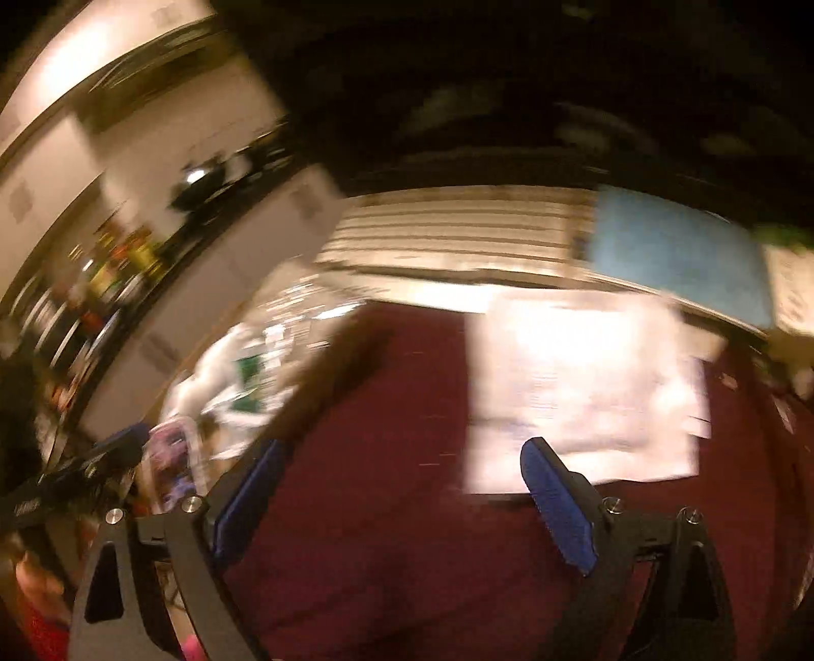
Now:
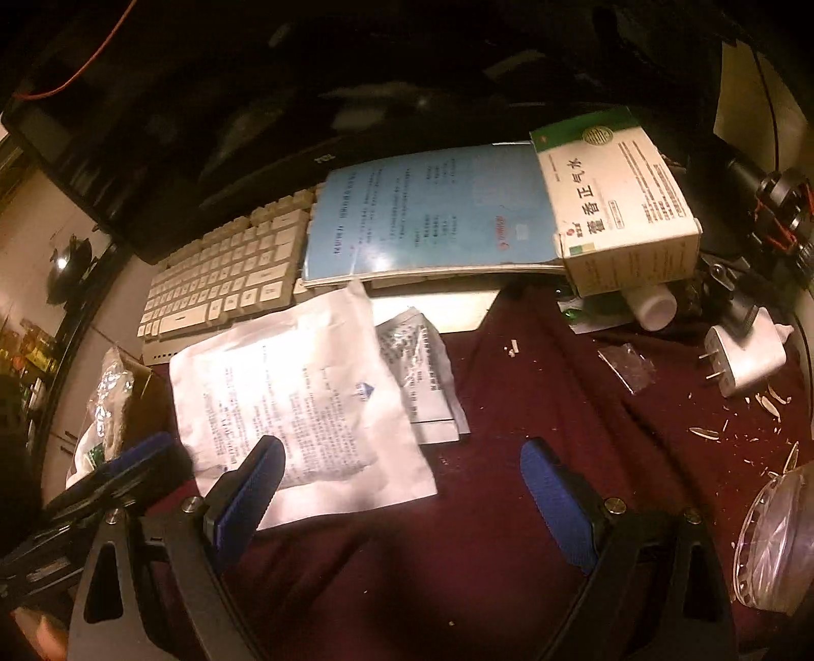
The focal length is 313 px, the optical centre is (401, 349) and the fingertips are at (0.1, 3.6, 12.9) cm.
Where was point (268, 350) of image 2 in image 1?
[600, 321]
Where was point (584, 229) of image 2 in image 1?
[791, 315]
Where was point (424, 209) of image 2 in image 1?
[684, 253]
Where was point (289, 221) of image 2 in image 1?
[551, 211]
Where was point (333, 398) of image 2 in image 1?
[645, 380]
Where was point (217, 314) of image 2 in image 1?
[466, 268]
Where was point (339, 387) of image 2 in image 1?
[647, 372]
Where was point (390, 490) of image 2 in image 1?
[662, 467]
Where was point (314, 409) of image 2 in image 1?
[632, 384]
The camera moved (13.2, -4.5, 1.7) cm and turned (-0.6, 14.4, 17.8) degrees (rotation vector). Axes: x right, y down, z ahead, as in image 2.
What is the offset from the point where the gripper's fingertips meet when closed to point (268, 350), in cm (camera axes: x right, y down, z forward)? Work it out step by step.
Same point in image 1: (600, 321)
Lens distortion: too large to triangulate
Depth by eye ≈ 15.6 cm
Right of the camera ≈ -7.1 cm
Down from the camera ≈ 0.1 cm
Offset = (right, down, depth) - fingertips = (-7.1, 0.1, 15.6) - (0.1, 3.6, 12.9) = (-7.2, -3.5, 2.7) cm
Is that point where the fingertips would close? no
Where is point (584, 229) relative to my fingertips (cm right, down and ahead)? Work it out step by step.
Same point in image 1: (791, 315)
Lens distortion: too large to triangulate
Depth by eye ≈ 11.5 cm
Right of the camera ≈ 8.2 cm
Down from the camera ≈ -5.4 cm
Offset = (right, down, depth) - fingertips = (8.2, -5.4, 11.5) - (0.1, 3.6, 12.9) = (8.1, -9.0, -1.4) cm
Is that point where the fingertips would close? no
